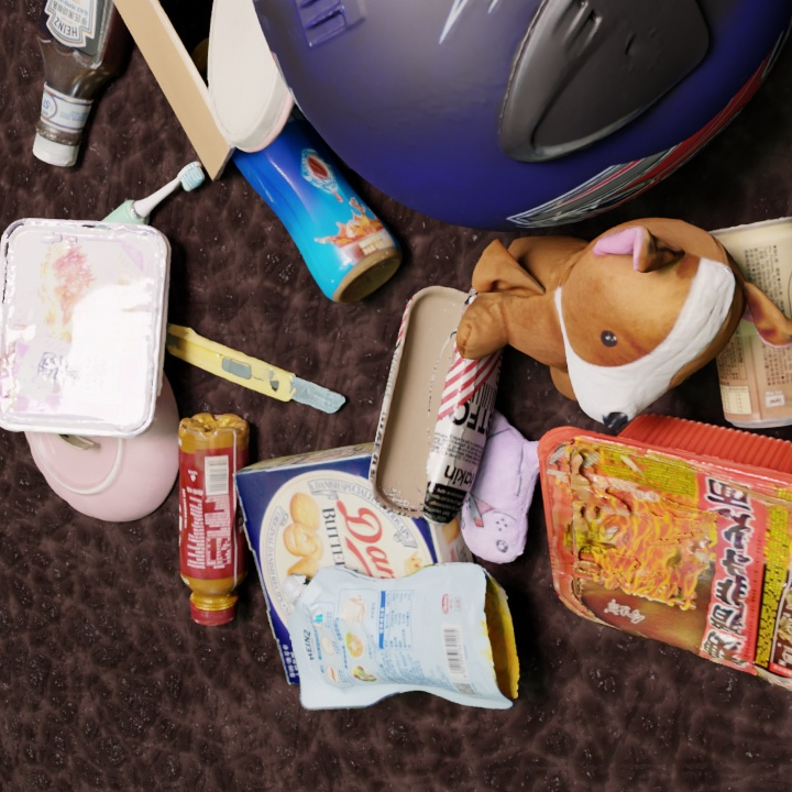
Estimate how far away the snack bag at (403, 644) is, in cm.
73.0
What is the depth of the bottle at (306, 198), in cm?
73.3
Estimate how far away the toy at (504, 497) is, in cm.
70.7
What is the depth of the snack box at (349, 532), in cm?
78.3
